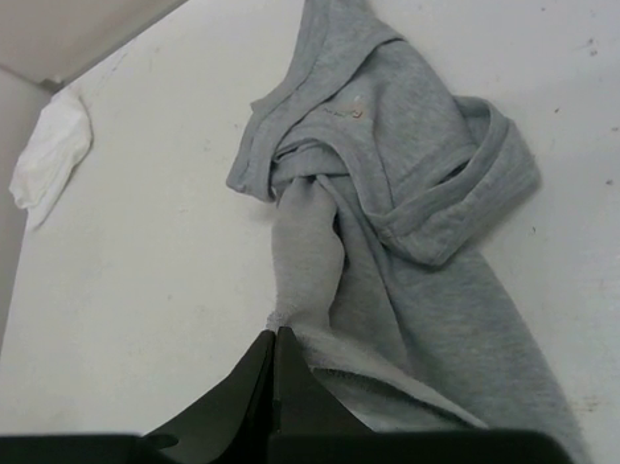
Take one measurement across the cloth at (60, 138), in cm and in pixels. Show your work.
Actual span ~ 17.6 cm
Endpoints: (25, 209), (80, 100)
Span in pixels = sqrt((80 - 25)**2 + (209 - 100)**2) = 122 px
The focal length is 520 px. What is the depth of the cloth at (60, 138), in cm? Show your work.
Distance from the camera = focal length * actual span / span in pixels = 520 * 17.6 / 122 = 75.0 cm
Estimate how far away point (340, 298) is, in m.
0.316
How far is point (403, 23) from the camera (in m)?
0.386
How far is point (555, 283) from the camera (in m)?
0.276
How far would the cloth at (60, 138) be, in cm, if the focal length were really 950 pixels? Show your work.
Distance from the camera = focal length * actual span / span in pixels = 950 * 17.6 / 122 = 137.0 cm
